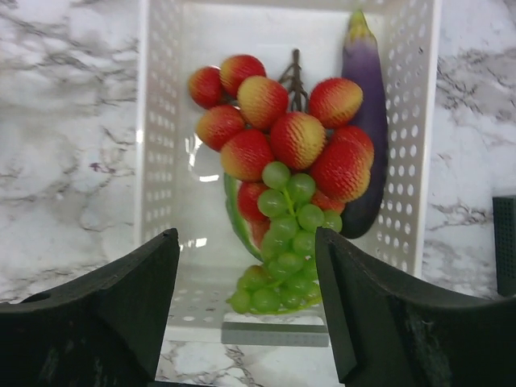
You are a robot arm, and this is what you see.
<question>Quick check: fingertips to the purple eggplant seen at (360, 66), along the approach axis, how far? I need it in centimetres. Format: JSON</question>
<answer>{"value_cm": 17.6}</answer>
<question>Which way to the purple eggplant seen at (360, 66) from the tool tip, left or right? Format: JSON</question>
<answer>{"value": "right"}</answer>
